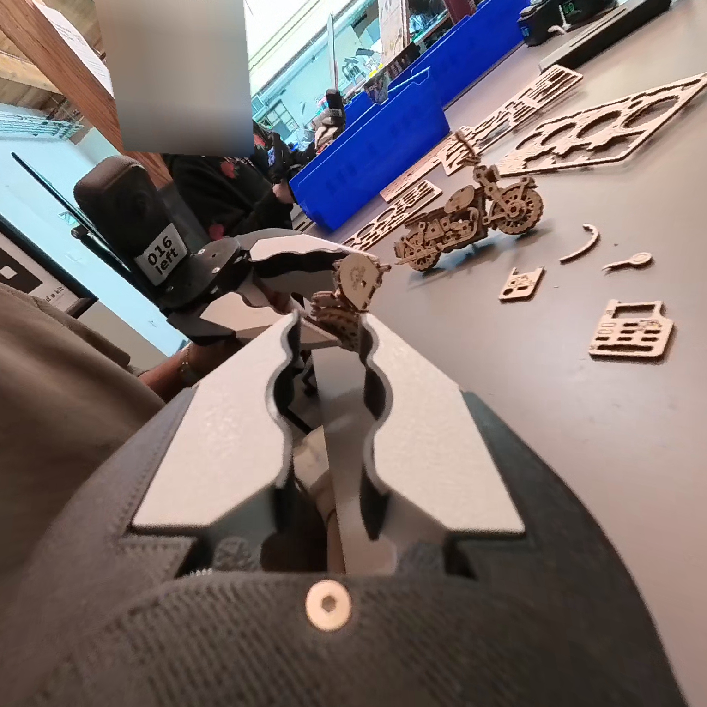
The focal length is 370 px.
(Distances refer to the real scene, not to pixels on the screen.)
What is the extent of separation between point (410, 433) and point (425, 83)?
2.302ft

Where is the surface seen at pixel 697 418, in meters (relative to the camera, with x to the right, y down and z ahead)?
(0.126, 0.024, 0.146)

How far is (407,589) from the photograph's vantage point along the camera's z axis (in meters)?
0.05

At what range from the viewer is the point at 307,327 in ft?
0.65

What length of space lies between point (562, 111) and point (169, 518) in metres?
0.53

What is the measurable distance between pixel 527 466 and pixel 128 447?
0.08m

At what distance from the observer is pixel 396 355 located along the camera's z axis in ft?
0.35

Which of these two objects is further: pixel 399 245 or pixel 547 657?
pixel 399 245

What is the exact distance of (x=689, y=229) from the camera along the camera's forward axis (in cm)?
20.7

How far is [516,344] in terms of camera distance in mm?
225

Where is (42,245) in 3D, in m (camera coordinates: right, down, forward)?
(-3.075, -1.065, 3.456)

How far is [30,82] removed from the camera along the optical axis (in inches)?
150.37

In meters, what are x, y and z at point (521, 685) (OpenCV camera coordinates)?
(0.019, 0.039, 0.045)

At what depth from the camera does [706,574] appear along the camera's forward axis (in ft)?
0.39

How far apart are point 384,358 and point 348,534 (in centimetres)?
13.6

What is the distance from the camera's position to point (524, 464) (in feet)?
0.25

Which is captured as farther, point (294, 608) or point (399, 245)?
point (399, 245)

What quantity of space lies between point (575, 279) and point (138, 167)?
0.902ft

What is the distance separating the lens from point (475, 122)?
0.60 metres

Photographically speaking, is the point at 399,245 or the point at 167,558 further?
the point at 399,245

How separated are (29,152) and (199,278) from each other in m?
5.79
